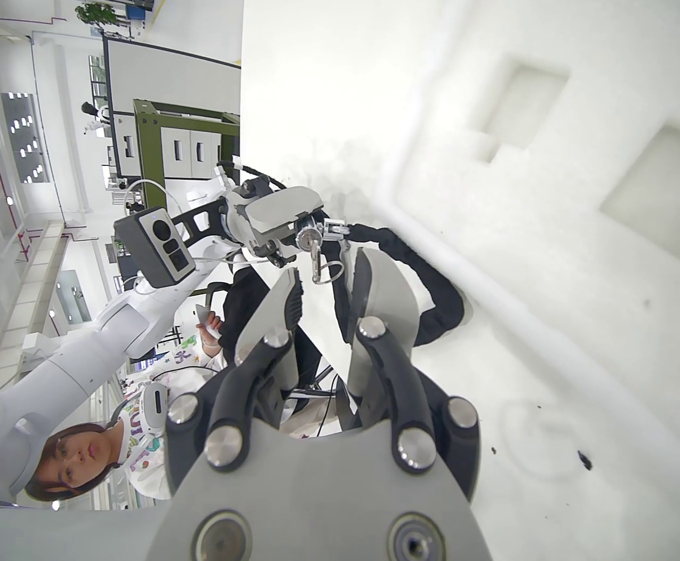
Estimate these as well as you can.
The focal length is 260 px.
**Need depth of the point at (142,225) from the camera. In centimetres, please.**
The point at (142,225) lies at roughly 19.7 cm from the camera.

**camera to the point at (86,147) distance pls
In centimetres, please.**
Seen from the camera, the point at (86,147) lies at a depth of 426.3 cm.

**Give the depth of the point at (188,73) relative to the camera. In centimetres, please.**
The point at (188,73) appears at a camera distance of 133.0 cm.

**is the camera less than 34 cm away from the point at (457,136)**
Yep.

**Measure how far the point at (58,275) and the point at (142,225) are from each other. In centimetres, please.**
Going straight from the point at (58,275) to the point at (142,225) covers 701.6 cm.

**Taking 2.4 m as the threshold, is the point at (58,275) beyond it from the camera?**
Yep.

